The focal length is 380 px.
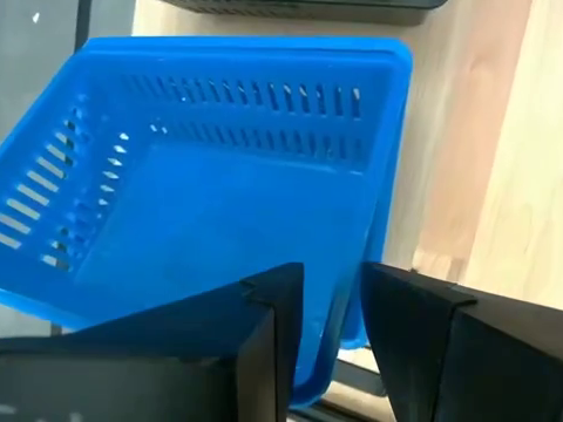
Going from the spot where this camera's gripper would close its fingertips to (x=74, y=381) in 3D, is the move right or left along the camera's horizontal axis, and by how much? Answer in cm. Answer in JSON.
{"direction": "left", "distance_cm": 3.3}

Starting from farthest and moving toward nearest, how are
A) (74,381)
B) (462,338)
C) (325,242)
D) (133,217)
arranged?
(133,217) → (325,242) → (462,338) → (74,381)

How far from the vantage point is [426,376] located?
68mm

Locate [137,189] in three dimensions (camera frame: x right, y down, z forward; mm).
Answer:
(-100, -15, 269)

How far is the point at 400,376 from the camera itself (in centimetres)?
7.9

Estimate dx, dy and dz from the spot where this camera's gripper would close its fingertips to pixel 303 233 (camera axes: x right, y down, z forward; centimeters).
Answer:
(-0.2, -0.7, 11.5)

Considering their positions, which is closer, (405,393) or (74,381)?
(74,381)

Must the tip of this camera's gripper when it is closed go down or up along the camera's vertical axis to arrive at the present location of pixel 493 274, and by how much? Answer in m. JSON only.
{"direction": "down", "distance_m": 0.031}

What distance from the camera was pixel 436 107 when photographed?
0.302 metres

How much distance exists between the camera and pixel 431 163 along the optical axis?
0.306 m

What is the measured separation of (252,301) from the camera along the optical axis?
0.069 m

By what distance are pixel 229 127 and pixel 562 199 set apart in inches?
9.78

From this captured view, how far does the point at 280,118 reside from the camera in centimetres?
22.1

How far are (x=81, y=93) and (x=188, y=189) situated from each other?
85 mm

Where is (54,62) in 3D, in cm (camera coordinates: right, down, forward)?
(-79.3, -52.0, 136.0)

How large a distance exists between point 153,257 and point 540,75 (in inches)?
11.96

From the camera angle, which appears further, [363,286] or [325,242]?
[325,242]

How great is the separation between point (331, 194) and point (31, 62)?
158.3 cm

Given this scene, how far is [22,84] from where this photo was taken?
142.3cm

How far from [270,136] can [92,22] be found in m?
1.350

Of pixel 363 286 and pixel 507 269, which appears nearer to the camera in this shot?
pixel 363 286

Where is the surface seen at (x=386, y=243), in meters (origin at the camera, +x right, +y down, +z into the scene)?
(0.091, 0.028, 0.324)

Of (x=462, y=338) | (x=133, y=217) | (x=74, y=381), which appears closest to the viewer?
(x=74, y=381)

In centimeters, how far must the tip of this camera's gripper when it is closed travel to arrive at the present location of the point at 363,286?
0.9

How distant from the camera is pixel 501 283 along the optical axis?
0.291m

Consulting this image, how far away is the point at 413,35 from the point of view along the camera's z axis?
305mm

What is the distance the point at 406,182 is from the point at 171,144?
0.189 meters
